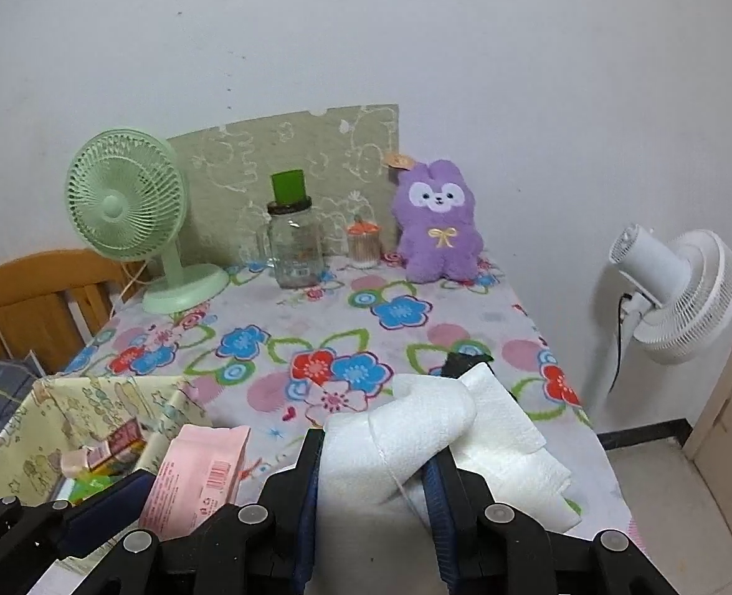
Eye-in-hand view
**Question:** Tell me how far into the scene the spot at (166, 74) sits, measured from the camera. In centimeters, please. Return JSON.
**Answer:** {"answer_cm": 58.0}

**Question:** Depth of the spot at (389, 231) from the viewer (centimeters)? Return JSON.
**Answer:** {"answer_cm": 73.5}

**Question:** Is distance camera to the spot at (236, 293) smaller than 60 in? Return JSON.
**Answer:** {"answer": true}

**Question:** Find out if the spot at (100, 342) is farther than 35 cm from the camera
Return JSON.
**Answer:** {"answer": true}

